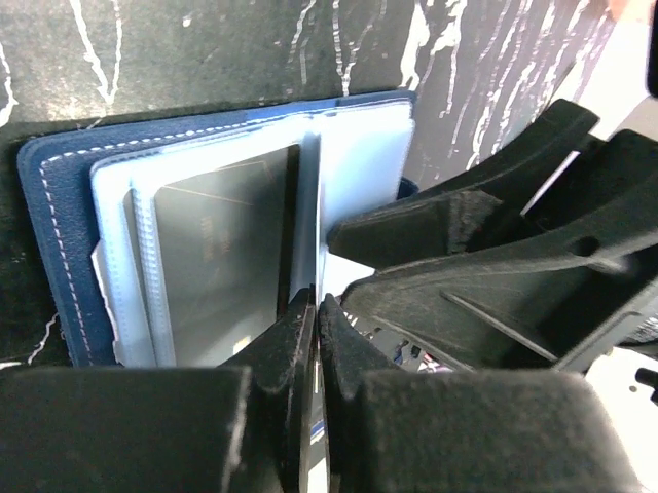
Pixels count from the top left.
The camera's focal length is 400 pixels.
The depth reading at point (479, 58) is 237 mm.
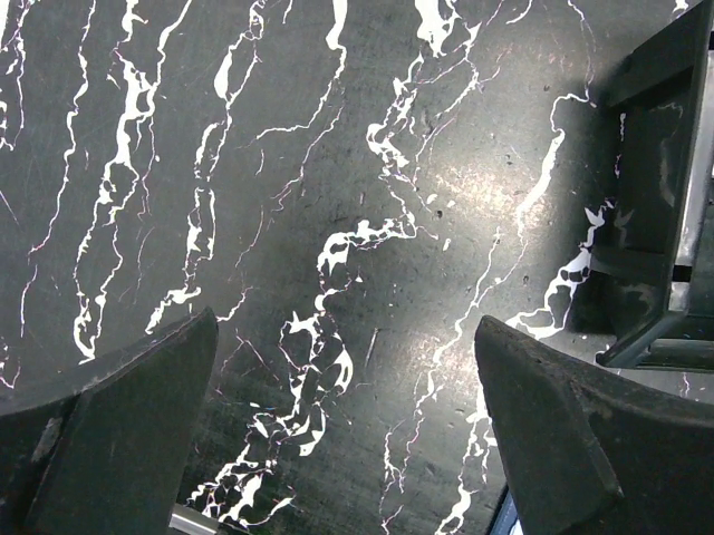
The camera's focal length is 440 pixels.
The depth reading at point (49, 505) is 69 mm.
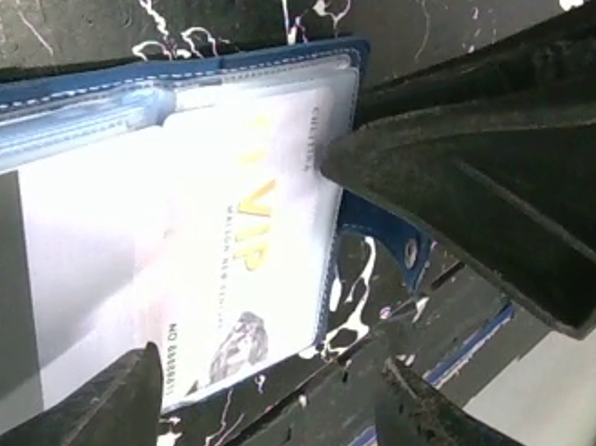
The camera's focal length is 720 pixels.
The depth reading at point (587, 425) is 737 mm.
